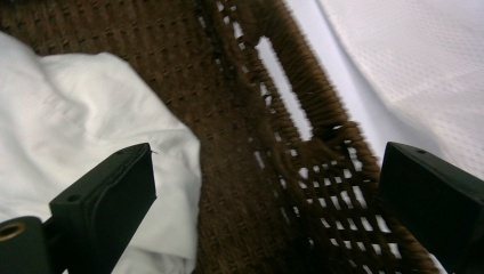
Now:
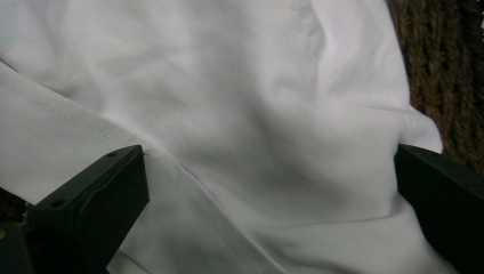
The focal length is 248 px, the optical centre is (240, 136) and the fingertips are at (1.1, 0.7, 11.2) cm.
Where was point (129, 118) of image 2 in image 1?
out of view
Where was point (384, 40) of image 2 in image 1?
[138, 93]
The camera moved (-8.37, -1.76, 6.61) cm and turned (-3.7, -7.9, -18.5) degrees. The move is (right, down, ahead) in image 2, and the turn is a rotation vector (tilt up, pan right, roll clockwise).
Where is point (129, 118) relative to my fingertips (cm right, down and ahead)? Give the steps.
Match in image 1: out of view, so can't triangulate
Depth: about 10.9 cm
Right of the camera = (x - centre x) * depth / focal length = (129 - 240) * 10.9 / 248 = -4.9 cm
Down from the camera = (y - centre y) * depth / focal length = (118 - 136) * 10.9 / 248 = -0.8 cm
From the fingertips = (right, down, depth) - fingertips = (-4.9, -0.8, 10.9) - (1.1, 0.7, 11.2) = (-6.0, -1.5, -0.3) cm
Is that point where the fingertips would close? no
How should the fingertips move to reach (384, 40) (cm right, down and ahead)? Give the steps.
Match in image 1: (138, 93)
Lens distortion: small
With the camera's turn undone = (138, 93) rotated by (3.7, 7.9, 18.5) degrees = (195, 54)
Parallax in x = 195 - 384 = -189 px
Pixels from centre = 195 - 240 = -45 px
Depth = (focal length * move right - pixels from centre * move ahead) / parallax = (248 * (-8.37) - (-45) * 6.61) / (-189) = (-2075.76 - (-297.45)) / (-189) = -1778.31 / (-189) = 9.4 cm
Right of the camera = (x - centre x) * depth / focal length = (384 - 240) * 9.4 / 248 = 5.5 cm
Down from the camera = (y - centre y) * depth / focal length = (40 - 136) * 9.4 / 248 = -3.6 cm
From the fingertips = (right, down, depth) - fingertips = (5.5, -3.6, 9.4) - (1.1, 0.7, 11.2) = (4.4, -4.3, -1.8) cm
Is that point where the fingertips would close? no
